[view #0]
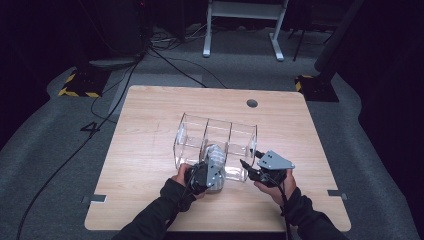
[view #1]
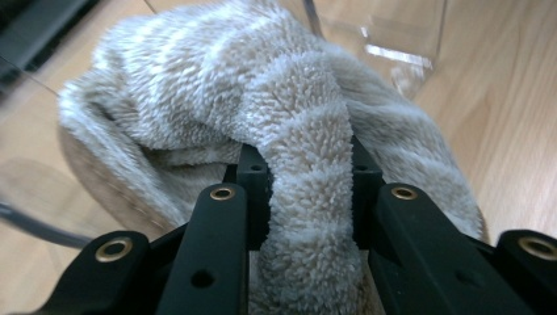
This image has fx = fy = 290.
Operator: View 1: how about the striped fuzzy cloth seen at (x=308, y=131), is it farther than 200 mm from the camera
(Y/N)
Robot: N
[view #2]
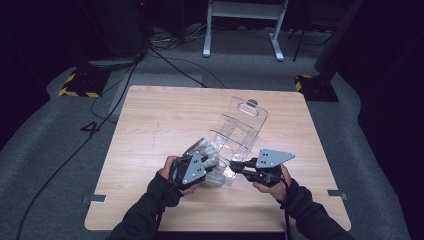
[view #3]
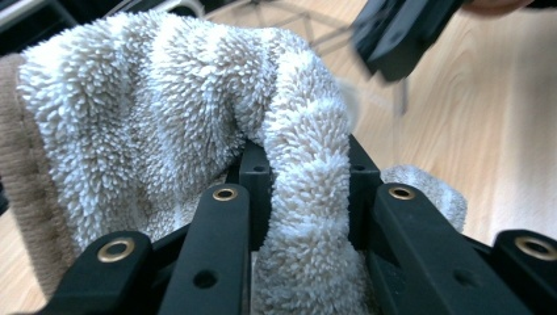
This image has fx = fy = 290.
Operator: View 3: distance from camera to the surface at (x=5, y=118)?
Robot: Around 72 mm.
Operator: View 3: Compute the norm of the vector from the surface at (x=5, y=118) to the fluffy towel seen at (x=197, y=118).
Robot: Around 47 mm, point to point.
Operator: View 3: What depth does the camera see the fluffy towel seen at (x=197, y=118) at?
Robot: Estimated at 82 mm.
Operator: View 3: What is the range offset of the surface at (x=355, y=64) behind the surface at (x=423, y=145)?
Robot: 101 mm farther.
